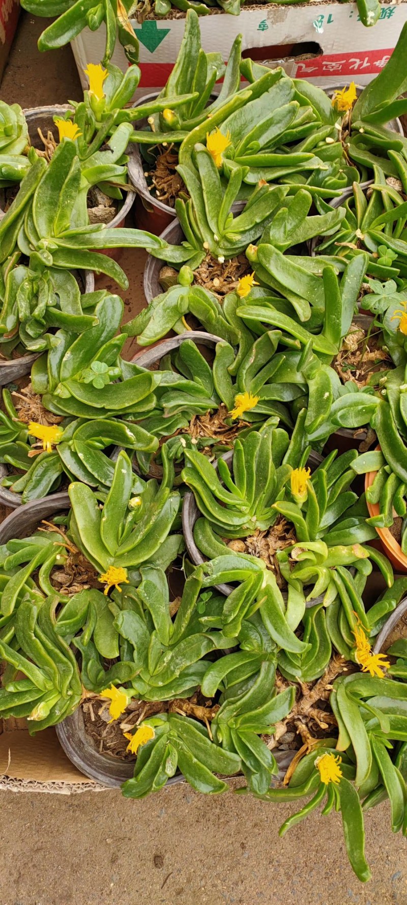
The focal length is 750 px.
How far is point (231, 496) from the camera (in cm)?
40.5
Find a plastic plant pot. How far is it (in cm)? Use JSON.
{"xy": [196, 513], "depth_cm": 42.0}
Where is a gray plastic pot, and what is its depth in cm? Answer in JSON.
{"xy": [113, 765], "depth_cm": 41.2}
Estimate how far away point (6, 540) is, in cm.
42.5
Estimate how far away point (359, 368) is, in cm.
45.9
